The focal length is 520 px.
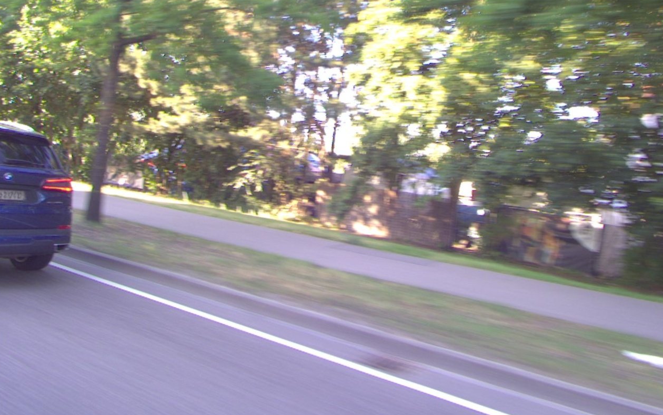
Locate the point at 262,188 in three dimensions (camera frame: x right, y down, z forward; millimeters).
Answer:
(-3103, -826, 23666)

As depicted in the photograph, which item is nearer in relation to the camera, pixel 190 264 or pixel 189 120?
pixel 190 264

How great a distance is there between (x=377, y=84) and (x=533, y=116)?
5627mm

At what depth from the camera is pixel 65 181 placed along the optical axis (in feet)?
18.0

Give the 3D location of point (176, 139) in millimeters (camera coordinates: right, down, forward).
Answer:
(-7129, -3041, 24061)

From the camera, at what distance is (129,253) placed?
25.2 ft

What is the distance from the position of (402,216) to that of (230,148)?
344 inches

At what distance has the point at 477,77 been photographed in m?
6.63

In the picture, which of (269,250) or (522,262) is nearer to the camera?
(269,250)

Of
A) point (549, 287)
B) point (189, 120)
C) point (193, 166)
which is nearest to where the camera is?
point (549, 287)

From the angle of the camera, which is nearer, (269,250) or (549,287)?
(549,287)

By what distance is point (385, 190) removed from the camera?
20315 mm

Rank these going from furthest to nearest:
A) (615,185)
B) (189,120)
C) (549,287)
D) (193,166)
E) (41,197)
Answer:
1. (193,166)
2. (189,120)
3. (615,185)
4. (549,287)
5. (41,197)

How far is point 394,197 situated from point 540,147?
9879 mm

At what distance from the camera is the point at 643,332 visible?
269 inches

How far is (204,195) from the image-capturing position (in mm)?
25541

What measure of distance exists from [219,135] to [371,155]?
6851 millimetres

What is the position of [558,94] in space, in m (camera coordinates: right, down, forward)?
(5.04, -2.42, 11.33)

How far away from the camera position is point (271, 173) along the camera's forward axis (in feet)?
75.1

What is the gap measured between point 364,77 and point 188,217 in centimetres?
701

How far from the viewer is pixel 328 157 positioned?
22708 mm

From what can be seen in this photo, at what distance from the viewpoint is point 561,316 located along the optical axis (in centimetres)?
720

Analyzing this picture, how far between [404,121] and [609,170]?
6.38 m
